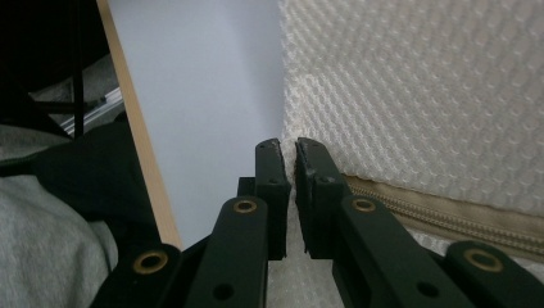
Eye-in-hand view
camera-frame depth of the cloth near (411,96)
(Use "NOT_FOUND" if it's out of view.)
10.9 centimetres
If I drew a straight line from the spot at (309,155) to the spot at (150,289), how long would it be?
6.0 centimetres
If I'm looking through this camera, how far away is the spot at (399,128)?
11.4 centimetres
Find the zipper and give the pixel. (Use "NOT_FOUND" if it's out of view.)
(449,217)
